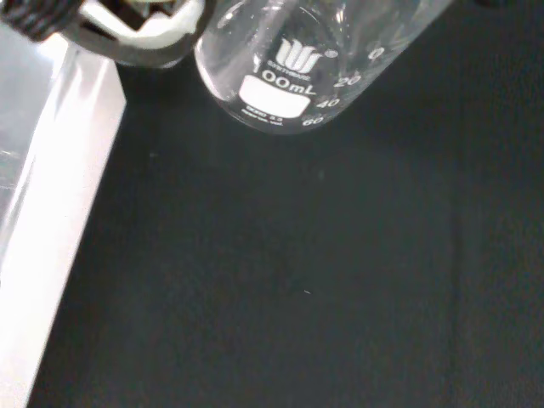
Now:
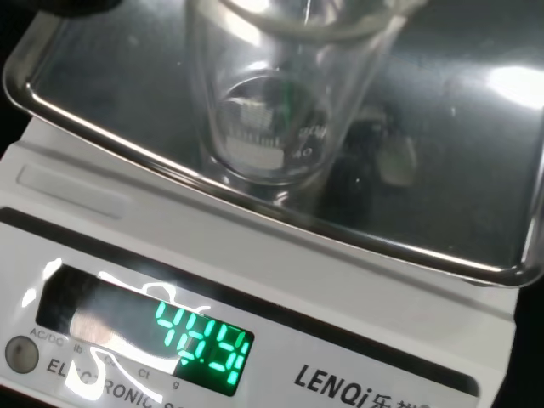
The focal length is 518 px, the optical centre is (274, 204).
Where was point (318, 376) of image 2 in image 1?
out of view
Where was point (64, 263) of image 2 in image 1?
out of view
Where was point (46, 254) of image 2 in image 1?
out of view
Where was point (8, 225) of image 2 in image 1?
out of view
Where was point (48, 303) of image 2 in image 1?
out of view
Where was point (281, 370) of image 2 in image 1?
out of view
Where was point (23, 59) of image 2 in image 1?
out of view
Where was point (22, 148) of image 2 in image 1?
out of view
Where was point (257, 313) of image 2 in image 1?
out of view
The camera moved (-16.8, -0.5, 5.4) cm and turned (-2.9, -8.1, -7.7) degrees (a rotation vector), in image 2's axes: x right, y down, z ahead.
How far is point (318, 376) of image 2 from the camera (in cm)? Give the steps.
In image 1: out of view, so can't triangulate
Depth by eye ≈ 18.2 cm
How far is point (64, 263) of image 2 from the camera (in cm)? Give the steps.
In image 1: out of view, so can't triangulate
Depth by eye ≈ 18.5 cm
